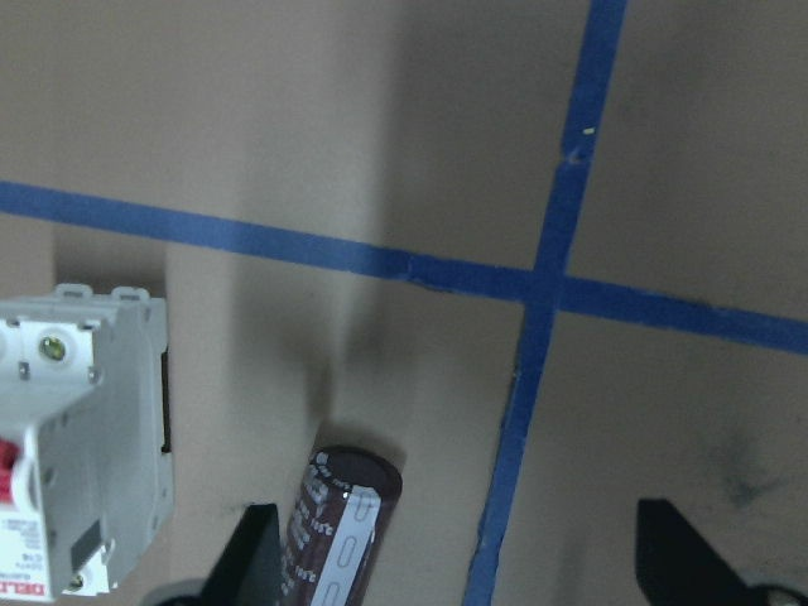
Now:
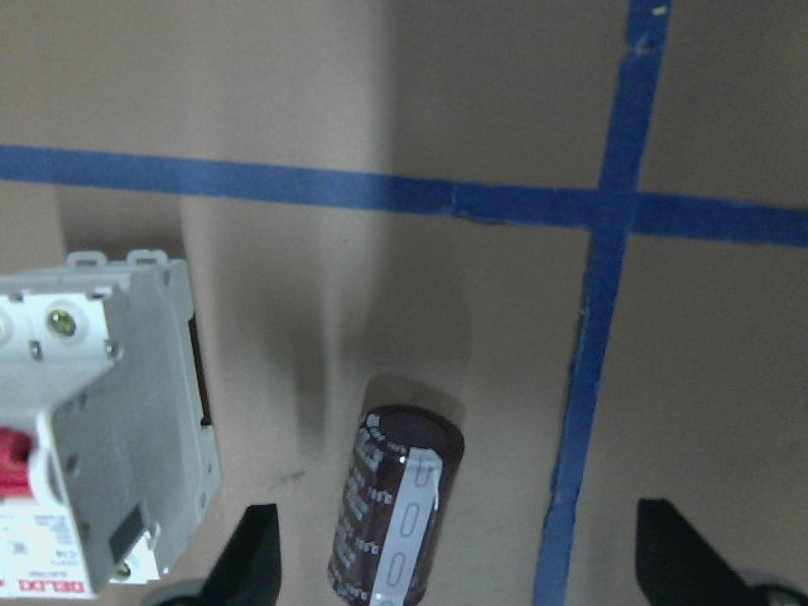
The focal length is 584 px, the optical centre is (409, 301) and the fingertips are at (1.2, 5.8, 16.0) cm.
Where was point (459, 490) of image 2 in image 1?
[394, 528]
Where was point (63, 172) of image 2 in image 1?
[62, 211]
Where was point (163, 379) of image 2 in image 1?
[133, 406]
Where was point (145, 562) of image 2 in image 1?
[98, 575]
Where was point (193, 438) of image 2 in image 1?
[153, 463]
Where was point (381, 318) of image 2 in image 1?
[337, 366]
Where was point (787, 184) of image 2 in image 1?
[687, 280]
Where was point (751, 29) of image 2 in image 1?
[661, 152]
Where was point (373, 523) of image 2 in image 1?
[313, 552]
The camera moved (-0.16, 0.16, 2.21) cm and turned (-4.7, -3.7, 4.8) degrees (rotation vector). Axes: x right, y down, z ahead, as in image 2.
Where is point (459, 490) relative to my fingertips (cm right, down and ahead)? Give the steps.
In image 1: (394, 528)
Lens distortion: small
Corrected for the turn = (394, 528) rotated by (4.7, 3.7, -4.8) degrees = (448, 474)
Parallax in y = 474 − 490 = -16 px
Pixels from centre = 474 − 301 = 173 px
Depth = (focal length × move down − pixels from centre × move ahead) / parallax = (584 × 0.16 − 173 × 2.21) / (-16) = (93.44 − 382.33) / (-16) = -288.89 / (-16) = 18.1 cm
Right of the camera = (x − centre x) × depth / focal length = (459 − 409) × 18.1 / 584 = 1.5 cm
Down from the camera = (y − centre y) × depth / focal length = (490 − 301) × 18.1 / 584 = 5.9 cm
From the fingertips = (right, down, depth) − fingertips = (1.5, 5.9, 18.1) − (1.2, 5.8, 16.0) = (0.3, 0.1, 2.1) cm
Would closing now pinch that exact spot? no
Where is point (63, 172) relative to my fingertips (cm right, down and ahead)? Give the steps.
In image 1: (62, 211)
Lens distortion: small
Corrected for the turn = (62, 211) rotated by (4.7, 3.7, -4.8) degrees = (99, 193)
Parallax in x = 99 − 63 = 36 px
Pixels from centre = 99 − 409 = -310 px
Depth = (focal length × move right − pixels from centre × move ahead) / parallax = (584 × (-0.16) − (-310) × 2.21) / 36 = (-93.44 − (-685.1)) / 36 = 591.66 / 36 = 16.4 cm
Right of the camera = (x − centre x) × depth / focal length = (63 − 409) × 16.4 / 584 = -9.7 cm
Down from the camera = (y − centre y) × depth / focal length = (172 − 301) × 16.4 / 584 = -3.6 cm
From the fingertips = (right, down, depth) − fingertips = (-9.7, -3.6, 16.4) − (1.2, 5.8, 16.0) = (-10.9, -9.4, 0.4) cm
Would closing now pinch that exact spot? no
